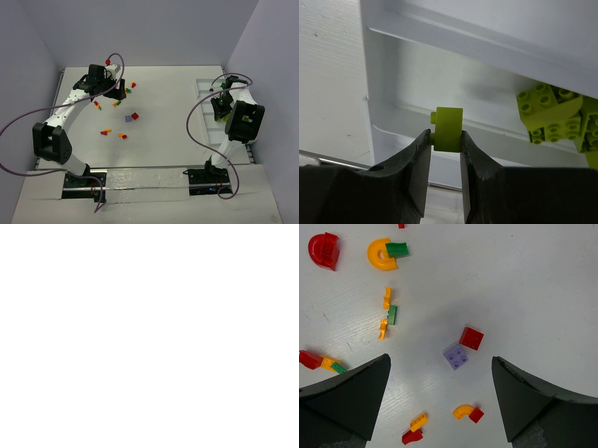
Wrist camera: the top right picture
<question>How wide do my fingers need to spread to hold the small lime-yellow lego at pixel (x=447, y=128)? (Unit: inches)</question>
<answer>0.8 in</answer>
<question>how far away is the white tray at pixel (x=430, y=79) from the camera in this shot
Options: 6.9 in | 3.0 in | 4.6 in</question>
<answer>6.9 in</answer>
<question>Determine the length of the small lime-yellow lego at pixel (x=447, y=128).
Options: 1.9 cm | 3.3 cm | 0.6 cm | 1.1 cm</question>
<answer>3.3 cm</answer>
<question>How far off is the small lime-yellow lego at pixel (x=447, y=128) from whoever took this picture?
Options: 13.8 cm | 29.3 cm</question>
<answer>13.8 cm</answer>
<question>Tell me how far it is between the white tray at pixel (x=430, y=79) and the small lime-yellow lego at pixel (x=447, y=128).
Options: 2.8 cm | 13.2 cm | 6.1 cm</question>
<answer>6.1 cm</answer>
